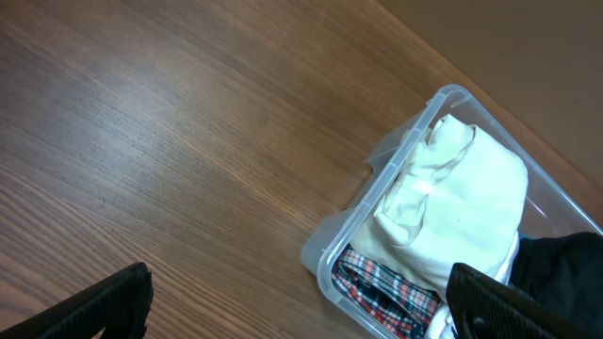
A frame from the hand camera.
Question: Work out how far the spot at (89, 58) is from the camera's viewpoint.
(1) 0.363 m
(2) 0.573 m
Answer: 1

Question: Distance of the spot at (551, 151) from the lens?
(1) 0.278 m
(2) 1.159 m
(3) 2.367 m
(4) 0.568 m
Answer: 4

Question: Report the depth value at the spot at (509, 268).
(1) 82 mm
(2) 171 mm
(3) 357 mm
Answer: 3

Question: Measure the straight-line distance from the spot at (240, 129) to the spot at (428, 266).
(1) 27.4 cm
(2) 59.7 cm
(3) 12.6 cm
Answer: 1

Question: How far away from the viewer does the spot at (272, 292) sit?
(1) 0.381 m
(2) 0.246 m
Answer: 1

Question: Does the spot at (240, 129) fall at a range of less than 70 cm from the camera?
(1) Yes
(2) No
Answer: 1

